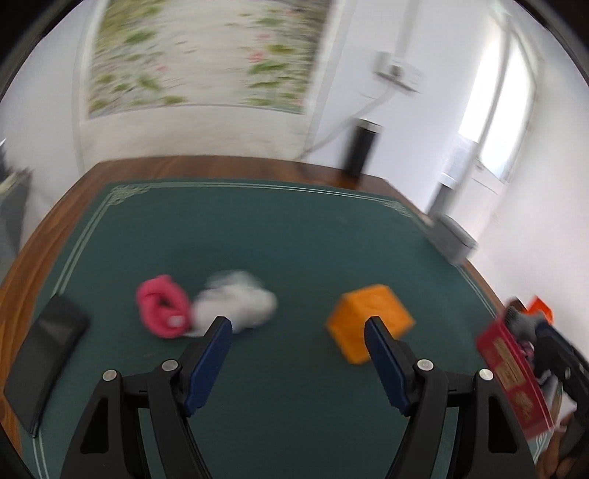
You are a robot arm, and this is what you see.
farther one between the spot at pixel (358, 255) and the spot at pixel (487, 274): spot at pixel (487, 274)
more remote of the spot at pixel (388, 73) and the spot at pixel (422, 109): spot at pixel (422, 109)
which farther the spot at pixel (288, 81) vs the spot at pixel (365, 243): spot at pixel (288, 81)
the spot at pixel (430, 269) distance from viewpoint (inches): 14.8
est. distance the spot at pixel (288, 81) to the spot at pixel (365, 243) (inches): 19.1
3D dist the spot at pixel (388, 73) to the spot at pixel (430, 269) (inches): 23.6
